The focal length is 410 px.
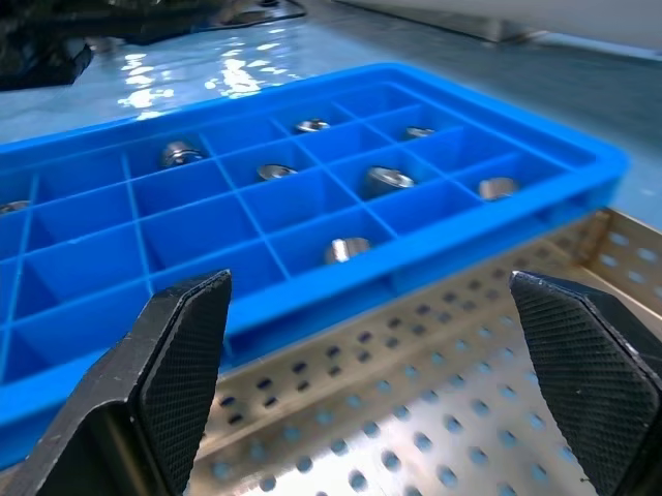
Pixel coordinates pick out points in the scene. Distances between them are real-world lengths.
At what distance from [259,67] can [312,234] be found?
18.86 inches

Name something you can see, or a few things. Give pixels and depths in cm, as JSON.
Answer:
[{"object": "blue tray", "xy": [310, 310], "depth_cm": 15.3}]

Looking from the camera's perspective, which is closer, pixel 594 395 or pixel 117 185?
pixel 594 395

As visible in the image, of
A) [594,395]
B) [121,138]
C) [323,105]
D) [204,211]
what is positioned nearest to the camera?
[594,395]

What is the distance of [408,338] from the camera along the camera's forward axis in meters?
0.187

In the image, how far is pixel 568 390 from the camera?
0.078 metres

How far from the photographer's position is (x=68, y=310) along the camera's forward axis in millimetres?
172

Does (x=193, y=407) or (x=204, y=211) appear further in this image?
(x=204, y=211)

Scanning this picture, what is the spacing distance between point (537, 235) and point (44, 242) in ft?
0.876

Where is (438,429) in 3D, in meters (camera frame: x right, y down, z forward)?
(0.046, 0.073, 0.164)

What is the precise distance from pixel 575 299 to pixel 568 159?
0.590ft

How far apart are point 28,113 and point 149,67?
0.665ft

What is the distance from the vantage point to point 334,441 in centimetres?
16.3

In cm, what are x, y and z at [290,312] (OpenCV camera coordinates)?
(-1.2, 2.2, 14.2)

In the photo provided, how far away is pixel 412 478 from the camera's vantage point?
15.1 cm

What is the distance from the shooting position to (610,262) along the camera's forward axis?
0.215 meters

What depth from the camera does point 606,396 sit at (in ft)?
0.222

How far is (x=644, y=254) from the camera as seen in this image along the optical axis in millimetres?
199
